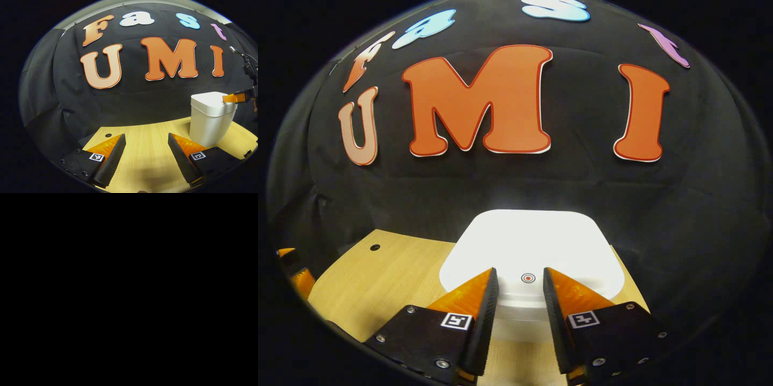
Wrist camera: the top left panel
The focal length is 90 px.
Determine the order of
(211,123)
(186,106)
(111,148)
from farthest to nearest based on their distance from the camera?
(186,106) → (211,123) → (111,148)

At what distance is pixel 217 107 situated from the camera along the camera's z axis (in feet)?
0.584

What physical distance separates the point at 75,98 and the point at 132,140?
0.548 metres

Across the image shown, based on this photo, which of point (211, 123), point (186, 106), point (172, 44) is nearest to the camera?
point (211, 123)

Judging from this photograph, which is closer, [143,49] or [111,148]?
[111,148]

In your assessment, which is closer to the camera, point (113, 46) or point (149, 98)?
point (113, 46)

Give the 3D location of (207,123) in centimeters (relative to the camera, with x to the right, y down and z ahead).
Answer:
(30.8, 12.6, 21.8)

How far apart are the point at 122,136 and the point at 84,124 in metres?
0.669

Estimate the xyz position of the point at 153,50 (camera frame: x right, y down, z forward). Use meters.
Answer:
(0.127, -0.296, 0.411)

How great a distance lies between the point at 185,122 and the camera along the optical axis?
535 mm

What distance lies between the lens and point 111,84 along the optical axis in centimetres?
52.2

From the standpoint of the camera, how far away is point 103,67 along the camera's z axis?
1.588ft

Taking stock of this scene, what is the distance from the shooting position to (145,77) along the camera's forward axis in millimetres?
484

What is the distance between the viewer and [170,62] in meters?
0.426

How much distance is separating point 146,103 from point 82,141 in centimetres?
69.8

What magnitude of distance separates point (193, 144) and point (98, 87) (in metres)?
0.569

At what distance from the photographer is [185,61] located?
0.405m

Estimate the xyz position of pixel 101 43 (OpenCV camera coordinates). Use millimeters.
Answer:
(-196, -374, 428)

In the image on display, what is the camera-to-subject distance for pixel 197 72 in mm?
413

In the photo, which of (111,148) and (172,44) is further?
(172,44)

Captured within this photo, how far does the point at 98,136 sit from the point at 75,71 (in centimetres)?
58.2

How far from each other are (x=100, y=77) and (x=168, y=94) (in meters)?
0.457

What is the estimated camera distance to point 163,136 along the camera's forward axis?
18.15 inches
